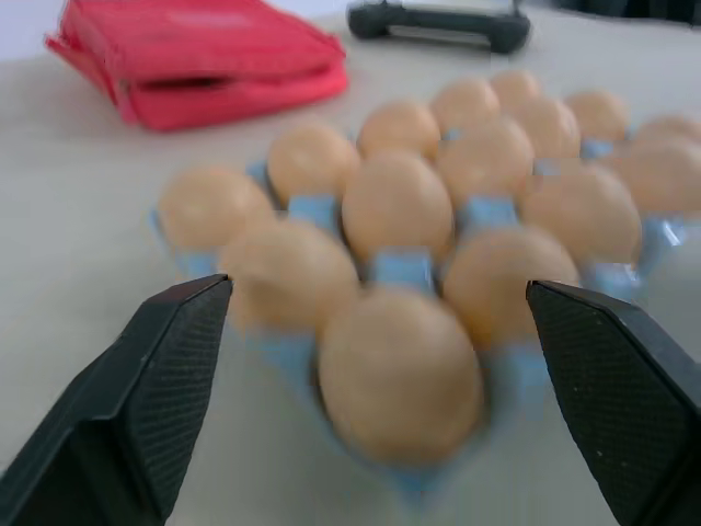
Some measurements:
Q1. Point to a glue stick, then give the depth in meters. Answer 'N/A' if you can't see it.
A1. N/A

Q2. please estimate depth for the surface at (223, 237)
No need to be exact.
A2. 0.15 m

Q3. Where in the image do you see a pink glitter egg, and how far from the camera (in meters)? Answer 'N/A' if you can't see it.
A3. N/A

